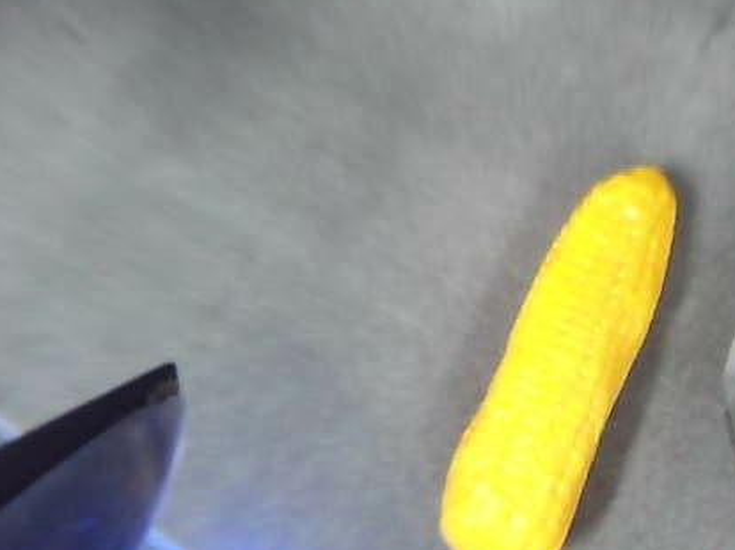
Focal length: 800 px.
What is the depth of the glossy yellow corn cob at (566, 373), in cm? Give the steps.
Physical span ≈ 3.6 cm
Endpoints: (506, 349), (617, 393)
Apparent span = √((617 - 506)² + (393 - 349)²) = 119 px
Depth = focal length · physical span / apparent span = 800 · 3.6 / 119 = 24.2 cm
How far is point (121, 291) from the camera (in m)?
0.322
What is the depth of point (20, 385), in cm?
32.2
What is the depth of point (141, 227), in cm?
32.7
